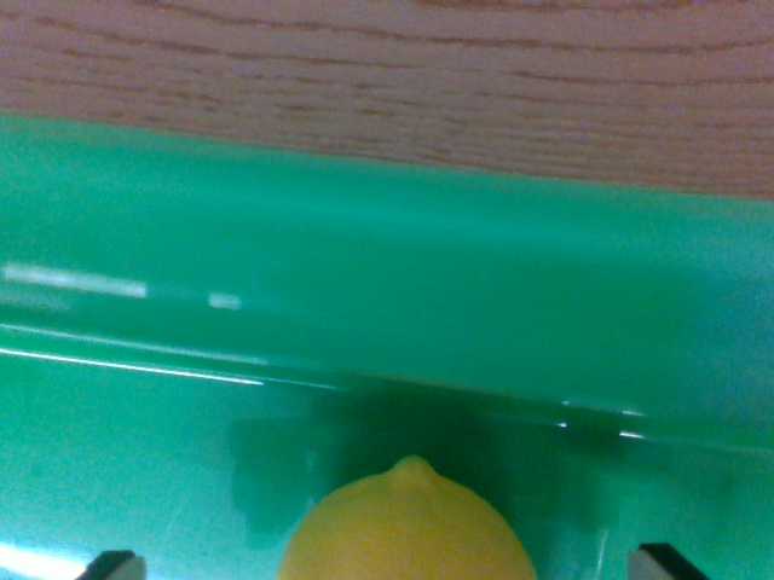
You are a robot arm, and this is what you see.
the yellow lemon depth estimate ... 5 inches
